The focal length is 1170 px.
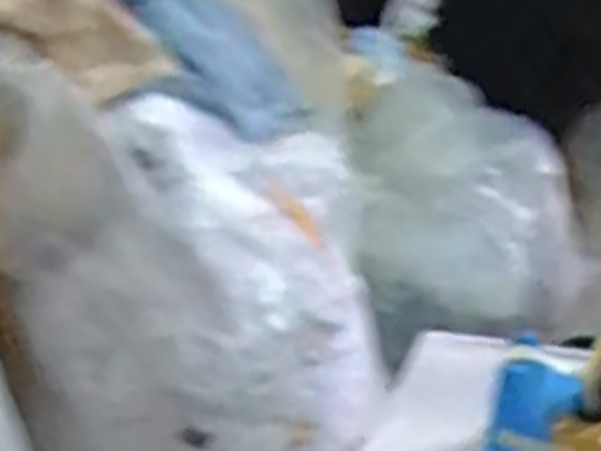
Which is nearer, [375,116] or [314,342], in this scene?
[314,342]

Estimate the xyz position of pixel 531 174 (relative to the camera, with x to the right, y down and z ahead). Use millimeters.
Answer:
(453, -99, 2294)

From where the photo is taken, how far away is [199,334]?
5.308ft

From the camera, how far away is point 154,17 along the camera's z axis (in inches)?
73.27

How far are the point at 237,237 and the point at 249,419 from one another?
0.278m

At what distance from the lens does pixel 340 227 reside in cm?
171.9

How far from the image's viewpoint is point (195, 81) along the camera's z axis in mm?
1931

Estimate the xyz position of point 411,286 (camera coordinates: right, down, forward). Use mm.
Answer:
(173, 94, 1813)

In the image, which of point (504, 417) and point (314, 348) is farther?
point (314, 348)

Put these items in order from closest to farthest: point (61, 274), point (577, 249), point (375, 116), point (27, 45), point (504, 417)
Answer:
point (504, 417), point (61, 274), point (27, 45), point (375, 116), point (577, 249)

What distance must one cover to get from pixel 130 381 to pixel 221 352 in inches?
5.20

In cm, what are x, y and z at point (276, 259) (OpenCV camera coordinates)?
(-3.5, 5.0, 170.3)

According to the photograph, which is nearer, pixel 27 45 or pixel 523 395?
pixel 523 395

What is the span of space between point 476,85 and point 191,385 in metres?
0.960

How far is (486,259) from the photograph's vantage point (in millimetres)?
1854

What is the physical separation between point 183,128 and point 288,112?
0.315 meters

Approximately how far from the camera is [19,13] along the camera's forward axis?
1.754 metres

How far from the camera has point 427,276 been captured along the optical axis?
182.7 centimetres

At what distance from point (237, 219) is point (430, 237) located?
31.7 cm

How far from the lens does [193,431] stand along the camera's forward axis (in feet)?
5.578

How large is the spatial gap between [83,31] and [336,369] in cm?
64.9

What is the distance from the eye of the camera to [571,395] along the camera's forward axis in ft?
2.119

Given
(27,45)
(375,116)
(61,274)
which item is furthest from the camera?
(375,116)
